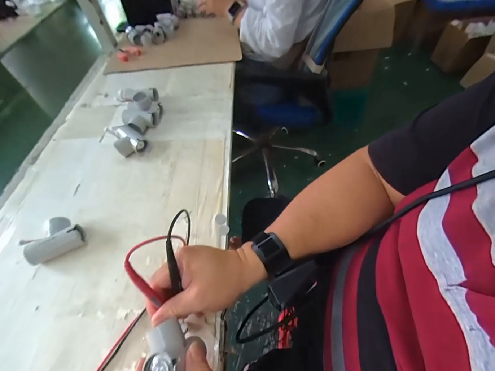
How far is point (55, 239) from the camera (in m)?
0.376
